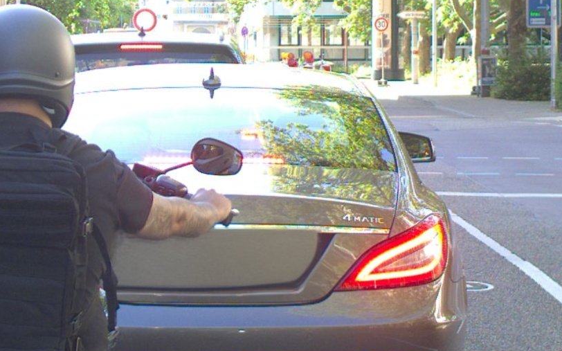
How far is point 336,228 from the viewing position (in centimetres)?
808

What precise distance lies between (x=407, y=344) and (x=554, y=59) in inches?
2516

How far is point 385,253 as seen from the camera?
803cm

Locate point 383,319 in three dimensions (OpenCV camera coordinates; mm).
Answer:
(346, 481, 8009)

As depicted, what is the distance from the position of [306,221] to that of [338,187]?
241 millimetres

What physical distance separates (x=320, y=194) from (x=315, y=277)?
0.28 metres

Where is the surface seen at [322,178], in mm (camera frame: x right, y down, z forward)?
(143, 13, 8262)

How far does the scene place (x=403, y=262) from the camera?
808 centimetres

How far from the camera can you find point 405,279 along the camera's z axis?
8067mm

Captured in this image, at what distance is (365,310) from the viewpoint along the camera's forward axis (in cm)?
797

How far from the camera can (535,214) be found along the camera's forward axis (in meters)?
22.0

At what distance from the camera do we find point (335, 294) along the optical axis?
26.3ft

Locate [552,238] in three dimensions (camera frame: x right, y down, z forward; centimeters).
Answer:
(220, 50, 1932)

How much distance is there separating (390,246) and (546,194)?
1706 cm

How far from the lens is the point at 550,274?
1604cm

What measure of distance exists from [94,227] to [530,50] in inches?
2681

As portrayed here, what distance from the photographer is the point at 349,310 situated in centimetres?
797
